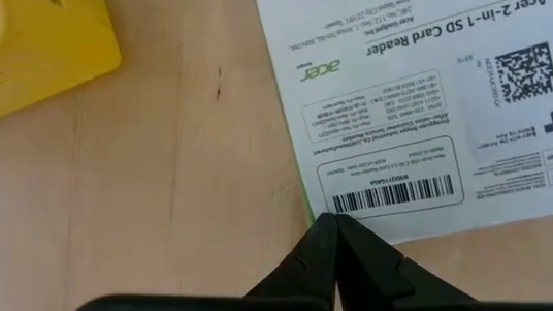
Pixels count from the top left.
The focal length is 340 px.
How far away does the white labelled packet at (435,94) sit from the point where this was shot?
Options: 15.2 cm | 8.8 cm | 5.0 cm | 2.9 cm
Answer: 8.8 cm
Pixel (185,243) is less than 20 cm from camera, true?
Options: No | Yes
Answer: Yes
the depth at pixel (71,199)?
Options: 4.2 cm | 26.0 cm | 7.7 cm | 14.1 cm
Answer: 14.1 cm
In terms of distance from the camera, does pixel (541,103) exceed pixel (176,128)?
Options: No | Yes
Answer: No
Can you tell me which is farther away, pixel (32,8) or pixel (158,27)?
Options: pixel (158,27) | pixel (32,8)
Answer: pixel (158,27)
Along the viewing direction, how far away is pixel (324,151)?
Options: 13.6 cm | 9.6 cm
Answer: 9.6 cm
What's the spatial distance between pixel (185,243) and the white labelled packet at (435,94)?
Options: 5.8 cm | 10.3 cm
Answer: 10.3 cm
